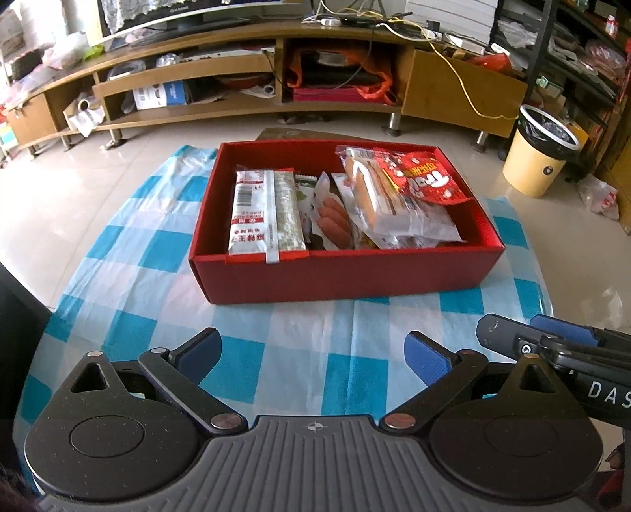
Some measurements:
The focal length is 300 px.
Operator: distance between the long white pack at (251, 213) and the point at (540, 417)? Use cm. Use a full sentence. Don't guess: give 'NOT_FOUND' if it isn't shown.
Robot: The actual distance between the long white pack at (251, 213) and the point at (540, 417) is close to 23.6 cm.
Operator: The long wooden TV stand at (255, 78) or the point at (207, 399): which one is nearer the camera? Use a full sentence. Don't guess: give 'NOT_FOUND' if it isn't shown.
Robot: Of the long wooden TV stand at (255, 78) and the point at (207, 399), the lower depth value goes to the point at (207, 399).
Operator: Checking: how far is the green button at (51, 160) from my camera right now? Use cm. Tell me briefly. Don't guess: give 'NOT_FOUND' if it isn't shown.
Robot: NOT_FOUND
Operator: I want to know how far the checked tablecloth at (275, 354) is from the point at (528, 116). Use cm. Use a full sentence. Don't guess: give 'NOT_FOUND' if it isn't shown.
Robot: The checked tablecloth at (275, 354) and the point at (528, 116) are 102.3 cm apart.
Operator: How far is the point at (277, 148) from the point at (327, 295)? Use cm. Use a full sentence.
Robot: The vector from the point at (277, 148) to the point at (327, 295) has a length of 19.1 cm.
